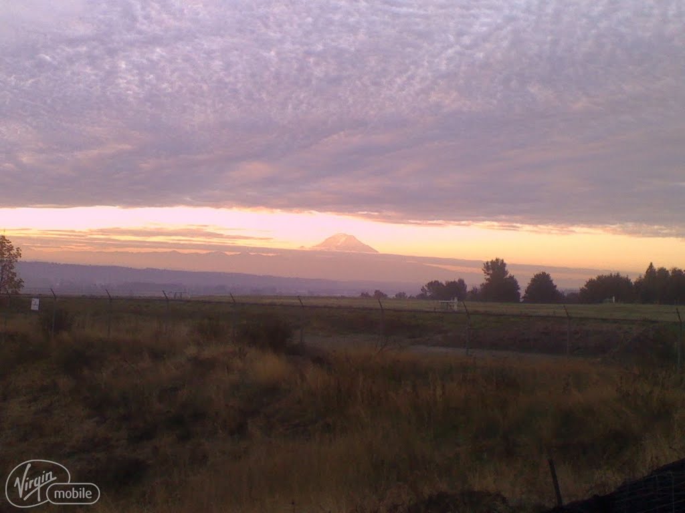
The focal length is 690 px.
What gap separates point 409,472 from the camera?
10438 millimetres

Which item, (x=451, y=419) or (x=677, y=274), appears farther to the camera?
(x=677, y=274)

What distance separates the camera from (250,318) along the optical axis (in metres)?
30.0

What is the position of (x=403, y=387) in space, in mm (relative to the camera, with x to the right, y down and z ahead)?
(1385, 3008, 15773)

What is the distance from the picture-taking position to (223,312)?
46.1 meters

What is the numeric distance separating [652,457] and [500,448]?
2.87 m

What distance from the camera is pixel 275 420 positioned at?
1591 cm

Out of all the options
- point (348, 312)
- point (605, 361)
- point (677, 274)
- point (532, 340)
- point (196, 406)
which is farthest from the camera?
point (677, 274)

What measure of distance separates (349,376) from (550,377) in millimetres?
4907

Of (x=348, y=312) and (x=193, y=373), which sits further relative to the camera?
(x=348, y=312)

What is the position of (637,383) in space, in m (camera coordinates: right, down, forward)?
(6.12, 2.63, 14.29)

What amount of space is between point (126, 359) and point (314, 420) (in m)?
9.34

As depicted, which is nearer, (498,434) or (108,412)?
(498,434)

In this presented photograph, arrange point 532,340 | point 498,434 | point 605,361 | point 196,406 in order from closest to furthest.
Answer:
1. point 498,434
2. point 196,406
3. point 605,361
4. point 532,340

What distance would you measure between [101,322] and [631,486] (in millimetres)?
32175

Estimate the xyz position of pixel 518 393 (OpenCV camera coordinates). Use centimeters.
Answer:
(382, 298, 1495)

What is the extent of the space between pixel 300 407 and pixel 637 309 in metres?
39.2

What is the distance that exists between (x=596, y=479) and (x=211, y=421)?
381 inches

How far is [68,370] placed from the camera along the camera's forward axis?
70.7 ft

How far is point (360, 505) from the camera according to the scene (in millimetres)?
8234

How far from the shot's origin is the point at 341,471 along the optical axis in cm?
1080

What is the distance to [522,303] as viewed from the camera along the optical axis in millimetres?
68812

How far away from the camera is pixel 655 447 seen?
33.0ft
